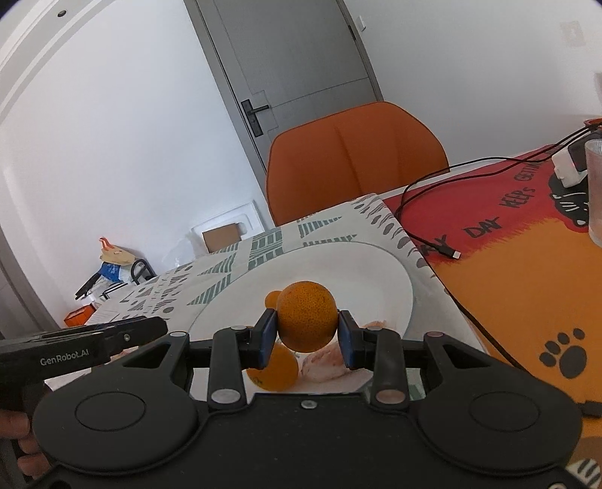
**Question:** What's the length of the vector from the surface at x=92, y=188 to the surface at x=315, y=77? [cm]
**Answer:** 166.4 centimetres

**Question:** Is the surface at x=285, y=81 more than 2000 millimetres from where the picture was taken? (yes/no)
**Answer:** no

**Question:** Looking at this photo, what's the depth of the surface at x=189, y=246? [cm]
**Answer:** 159.2 centimetres

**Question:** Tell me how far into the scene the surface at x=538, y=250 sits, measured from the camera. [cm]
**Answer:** 21.5 centimetres

